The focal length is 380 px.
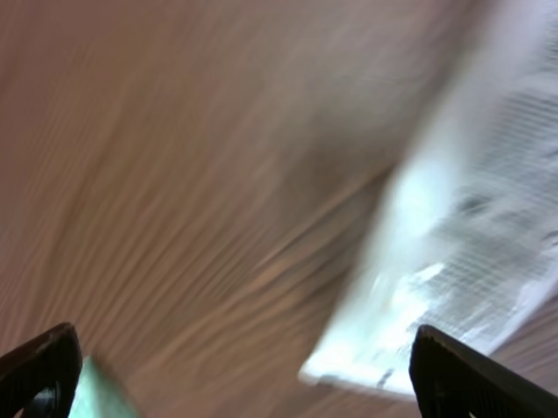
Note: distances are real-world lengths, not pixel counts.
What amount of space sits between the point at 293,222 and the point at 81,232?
159 millimetres

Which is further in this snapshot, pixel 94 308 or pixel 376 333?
pixel 94 308

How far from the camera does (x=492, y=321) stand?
0.164m

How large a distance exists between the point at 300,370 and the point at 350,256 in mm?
82

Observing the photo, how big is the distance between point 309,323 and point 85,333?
190 mm

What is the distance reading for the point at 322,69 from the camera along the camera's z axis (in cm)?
17.4

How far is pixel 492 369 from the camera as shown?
2.87 inches

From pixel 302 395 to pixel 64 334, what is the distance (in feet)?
0.593

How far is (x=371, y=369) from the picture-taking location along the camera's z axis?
0.599ft

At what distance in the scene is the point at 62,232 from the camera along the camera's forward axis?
264 mm

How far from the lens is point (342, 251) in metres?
0.196

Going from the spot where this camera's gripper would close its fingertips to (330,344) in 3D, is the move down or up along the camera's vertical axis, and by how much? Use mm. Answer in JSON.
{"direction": "down", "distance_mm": 31}

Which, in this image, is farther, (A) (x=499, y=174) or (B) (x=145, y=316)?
(B) (x=145, y=316)

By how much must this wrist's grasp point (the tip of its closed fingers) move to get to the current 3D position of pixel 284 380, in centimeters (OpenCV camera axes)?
(1.2, 7.1, 13.7)

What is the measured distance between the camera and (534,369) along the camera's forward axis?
18.1 centimetres

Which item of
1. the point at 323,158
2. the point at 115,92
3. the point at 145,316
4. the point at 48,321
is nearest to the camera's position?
the point at 323,158

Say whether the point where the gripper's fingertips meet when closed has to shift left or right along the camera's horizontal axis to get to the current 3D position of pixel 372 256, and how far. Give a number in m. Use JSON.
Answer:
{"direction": "right", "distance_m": 0.050}

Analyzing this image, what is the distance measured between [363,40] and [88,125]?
17.0 cm

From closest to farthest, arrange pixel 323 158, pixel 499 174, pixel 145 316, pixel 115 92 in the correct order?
pixel 499 174, pixel 323 158, pixel 115 92, pixel 145 316

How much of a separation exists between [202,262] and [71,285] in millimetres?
126

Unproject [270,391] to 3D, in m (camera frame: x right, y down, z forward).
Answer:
(-0.006, 0.115, 0.238)

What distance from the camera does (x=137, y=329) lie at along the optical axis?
0.264 metres

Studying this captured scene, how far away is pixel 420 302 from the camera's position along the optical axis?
163 mm

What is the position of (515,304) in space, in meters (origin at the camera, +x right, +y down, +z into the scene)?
(0.096, 0.039, 0.161)

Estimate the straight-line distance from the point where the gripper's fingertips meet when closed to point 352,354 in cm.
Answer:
10.3

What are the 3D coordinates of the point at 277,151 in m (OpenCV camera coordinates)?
(-0.001, -0.029, 0.192)

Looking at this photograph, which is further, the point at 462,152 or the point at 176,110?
the point at 176,110
